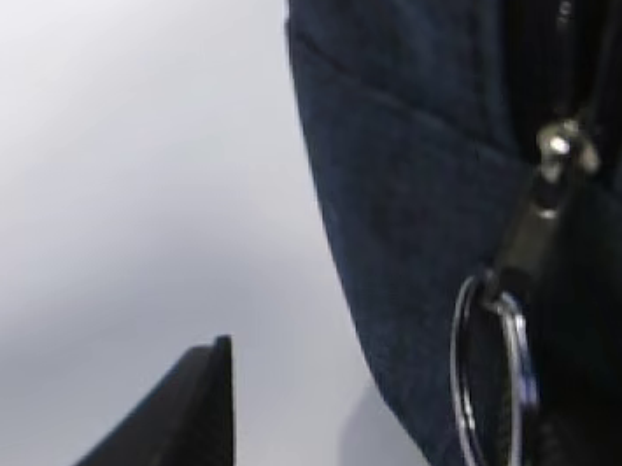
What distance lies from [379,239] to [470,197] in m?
0.023

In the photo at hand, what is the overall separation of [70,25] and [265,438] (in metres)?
0.184

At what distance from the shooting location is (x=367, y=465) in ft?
0.559

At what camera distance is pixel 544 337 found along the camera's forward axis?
10.4 centimetres

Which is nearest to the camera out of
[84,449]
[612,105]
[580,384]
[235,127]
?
[612,105]

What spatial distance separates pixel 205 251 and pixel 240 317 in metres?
0.025

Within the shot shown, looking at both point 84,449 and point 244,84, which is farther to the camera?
point 244,84

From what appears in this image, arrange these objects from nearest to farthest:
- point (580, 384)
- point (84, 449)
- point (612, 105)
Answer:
point (612, 105)
point (580, 384)
point (84, 449)

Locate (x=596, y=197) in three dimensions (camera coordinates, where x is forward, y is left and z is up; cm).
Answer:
(8.5, -2.9, 0.4)

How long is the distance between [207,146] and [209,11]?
0.232 feet

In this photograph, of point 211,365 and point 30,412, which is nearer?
point 211,365

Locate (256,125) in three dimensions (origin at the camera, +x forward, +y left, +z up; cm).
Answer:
(24.9, 1.6, 3.1)

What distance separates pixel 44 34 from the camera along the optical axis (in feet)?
0.994

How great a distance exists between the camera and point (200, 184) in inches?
9.29

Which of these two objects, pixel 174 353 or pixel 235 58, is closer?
pixel 174 353

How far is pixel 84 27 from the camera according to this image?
0.301m

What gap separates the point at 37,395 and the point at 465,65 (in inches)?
5.71

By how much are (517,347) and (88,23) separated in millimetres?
244

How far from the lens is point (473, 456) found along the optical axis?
4.53 inches

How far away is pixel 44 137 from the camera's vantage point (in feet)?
0.860

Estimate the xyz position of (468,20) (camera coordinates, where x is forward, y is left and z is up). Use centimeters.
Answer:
(8.2, -1.5, 2.1)

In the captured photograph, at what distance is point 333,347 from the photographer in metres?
0.191

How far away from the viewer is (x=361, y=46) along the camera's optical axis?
9.9cm
